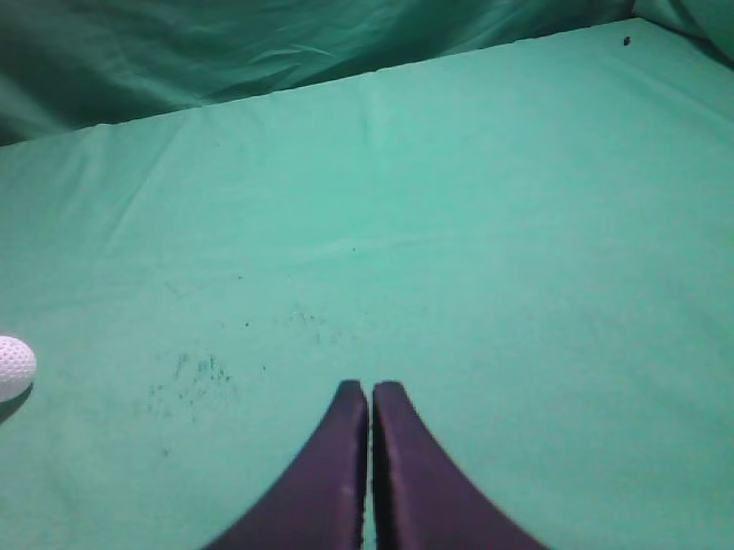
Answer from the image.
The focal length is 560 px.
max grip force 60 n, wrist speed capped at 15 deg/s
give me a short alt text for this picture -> white dimpled ball at the edge of a green cloth
Range to the cloth seen at (196, 371)? A rough figure will do. Reply in plain English. -> I'd estimate 0.34 m.
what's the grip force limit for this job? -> 60 n
Give the 3D distance separating the cloth seen at (196, 371) and pixel (600, 409). A rough figure will do. Reply in plain English. -> I'd say 0.22 m.
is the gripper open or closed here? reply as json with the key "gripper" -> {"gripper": "closed"}
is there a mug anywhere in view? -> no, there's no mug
Quick one: depth of pixel (545, 146)? A rough figure will do. Reply in plain English. -> Estimated at 0.45 m.
